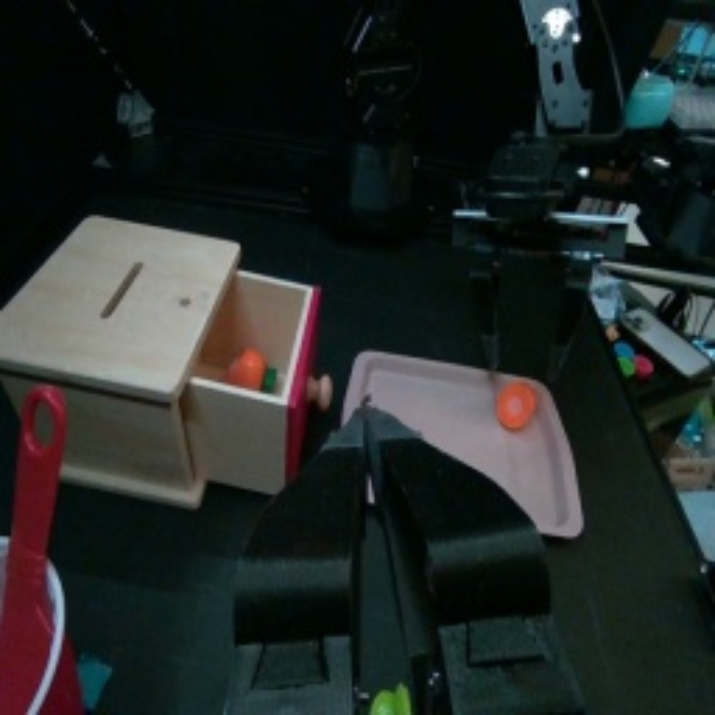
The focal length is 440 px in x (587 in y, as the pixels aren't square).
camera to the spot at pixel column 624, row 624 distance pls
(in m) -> 0.334 meters
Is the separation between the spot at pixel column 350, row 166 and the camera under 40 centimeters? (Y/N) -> N
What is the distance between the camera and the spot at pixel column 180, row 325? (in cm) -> 33.1 centimeters
